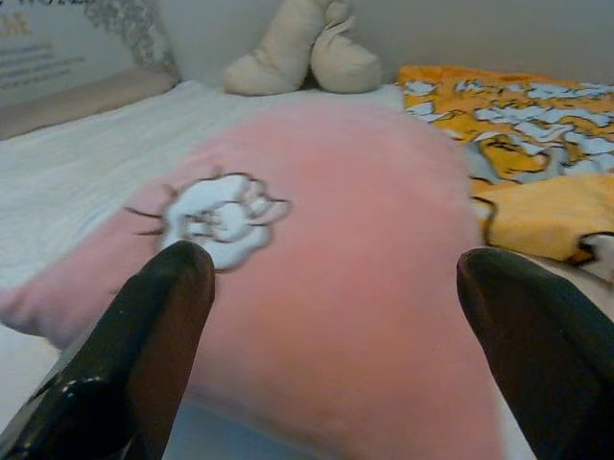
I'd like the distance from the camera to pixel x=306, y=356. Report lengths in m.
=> 0.173 m
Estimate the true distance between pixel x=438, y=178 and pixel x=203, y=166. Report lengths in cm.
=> 16.0 cm
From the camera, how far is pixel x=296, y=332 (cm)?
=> 17.6 cm
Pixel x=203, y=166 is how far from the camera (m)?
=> 0.256 m
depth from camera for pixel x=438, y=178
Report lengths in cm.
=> 26.8 cm
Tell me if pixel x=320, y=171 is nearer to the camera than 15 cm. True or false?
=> false
